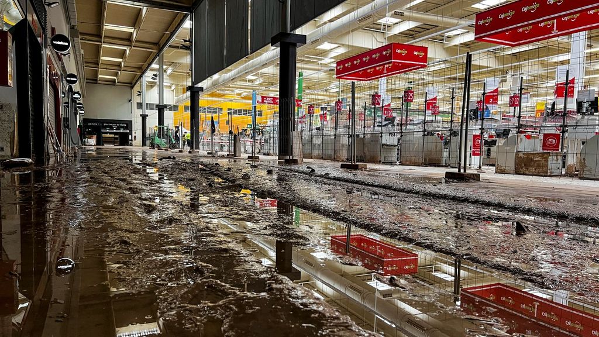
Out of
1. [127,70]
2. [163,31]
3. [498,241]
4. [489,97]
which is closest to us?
[498,241]

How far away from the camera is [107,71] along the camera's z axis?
31797 mm

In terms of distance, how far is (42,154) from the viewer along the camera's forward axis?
7984mm

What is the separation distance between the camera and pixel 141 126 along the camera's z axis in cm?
3888

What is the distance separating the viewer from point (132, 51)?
2505 centimetres

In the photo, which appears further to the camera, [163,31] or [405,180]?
[163,31]

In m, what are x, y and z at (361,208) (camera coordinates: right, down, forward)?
(0.42, 0.27, 2.65)

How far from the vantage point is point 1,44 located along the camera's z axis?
5.76 metres

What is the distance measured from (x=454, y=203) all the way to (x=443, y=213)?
603mm

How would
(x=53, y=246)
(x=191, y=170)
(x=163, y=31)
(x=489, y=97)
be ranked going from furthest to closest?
(x=163, y=31) > (x=489, y=97) > (x=191, y=170) > (x=53, y=246)

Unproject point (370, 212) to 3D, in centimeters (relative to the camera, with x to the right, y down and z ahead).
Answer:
(45, 28, 250)

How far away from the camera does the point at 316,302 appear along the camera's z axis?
1.00 m

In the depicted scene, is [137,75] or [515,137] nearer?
[515,137]

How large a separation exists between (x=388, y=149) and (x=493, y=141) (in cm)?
463

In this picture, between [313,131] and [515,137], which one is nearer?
[515,137]

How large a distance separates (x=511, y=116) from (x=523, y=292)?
2050 centimetres

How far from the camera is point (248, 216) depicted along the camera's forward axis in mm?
2236

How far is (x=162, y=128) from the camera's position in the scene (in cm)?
2677

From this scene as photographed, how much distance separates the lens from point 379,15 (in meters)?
10.6

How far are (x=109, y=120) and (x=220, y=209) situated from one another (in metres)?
38.9

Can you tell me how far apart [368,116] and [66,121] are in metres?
11.8

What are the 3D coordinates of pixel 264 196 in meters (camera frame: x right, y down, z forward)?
(-0.28, 0.22, 3.21)

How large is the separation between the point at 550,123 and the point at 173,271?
37.1 ft
